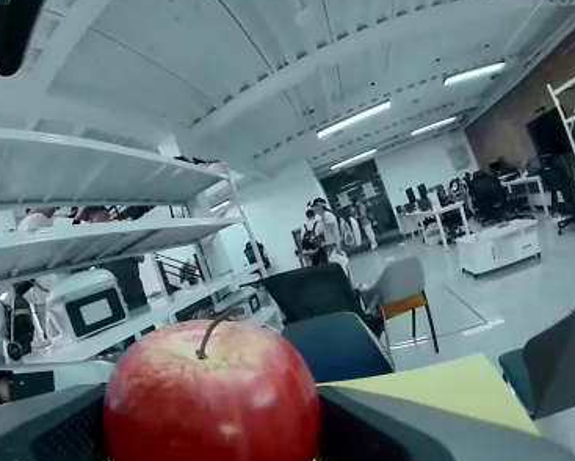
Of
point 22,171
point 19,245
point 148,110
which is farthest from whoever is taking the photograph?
point 148,110

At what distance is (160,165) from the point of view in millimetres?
1355

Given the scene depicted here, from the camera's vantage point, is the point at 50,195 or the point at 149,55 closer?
the point at 50,195

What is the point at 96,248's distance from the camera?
1008 mm

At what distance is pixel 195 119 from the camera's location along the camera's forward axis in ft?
9.178

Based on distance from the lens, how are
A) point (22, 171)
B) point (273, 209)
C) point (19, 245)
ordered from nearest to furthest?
point (19, 245) < point (22, 171) < point (273, 209)

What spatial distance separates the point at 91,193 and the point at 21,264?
0.740 metres

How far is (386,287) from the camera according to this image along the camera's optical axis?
1538 millimetres

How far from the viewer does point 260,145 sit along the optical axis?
441.5cm

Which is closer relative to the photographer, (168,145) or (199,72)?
(199,72)

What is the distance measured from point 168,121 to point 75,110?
47.67 inches

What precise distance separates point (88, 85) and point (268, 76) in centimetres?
190.2

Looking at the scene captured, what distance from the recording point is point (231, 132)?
11.552ft

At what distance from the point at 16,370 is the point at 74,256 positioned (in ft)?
4.168

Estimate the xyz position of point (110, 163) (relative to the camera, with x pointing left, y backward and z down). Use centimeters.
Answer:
(92.0, -103.6, -40.8)

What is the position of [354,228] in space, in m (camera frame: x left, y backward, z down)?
(-0.980, -3.588, -0.044)

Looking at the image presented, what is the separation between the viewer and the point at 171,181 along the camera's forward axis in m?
1.684

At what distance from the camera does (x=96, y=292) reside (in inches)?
27.68

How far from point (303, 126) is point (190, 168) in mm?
3264

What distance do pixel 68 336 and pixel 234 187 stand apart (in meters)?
1.846

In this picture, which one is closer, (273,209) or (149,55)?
(149,55)

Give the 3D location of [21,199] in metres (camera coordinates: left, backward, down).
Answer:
(1.418, -0.776, -0.254)

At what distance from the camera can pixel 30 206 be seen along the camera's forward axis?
32.89 inches
